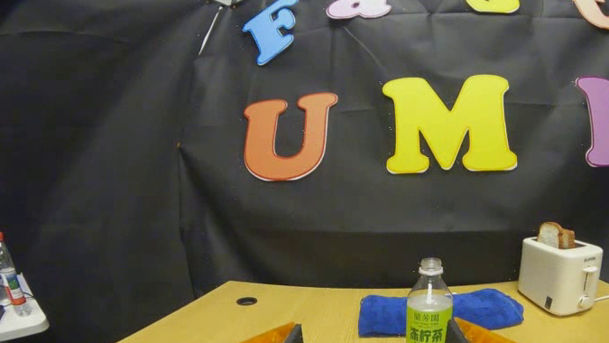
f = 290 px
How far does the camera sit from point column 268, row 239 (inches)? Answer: It's 31.1 in away.
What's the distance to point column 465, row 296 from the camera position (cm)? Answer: It's about 47.1 cm away.
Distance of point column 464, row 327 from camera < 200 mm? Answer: yes
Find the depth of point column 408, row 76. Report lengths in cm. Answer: Point column 408, row 76 sits about 71.3 cm away.
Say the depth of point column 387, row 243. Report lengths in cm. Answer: Maybe 66.5 cm.
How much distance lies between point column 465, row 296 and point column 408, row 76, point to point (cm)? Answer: About 64.4 cm apart.
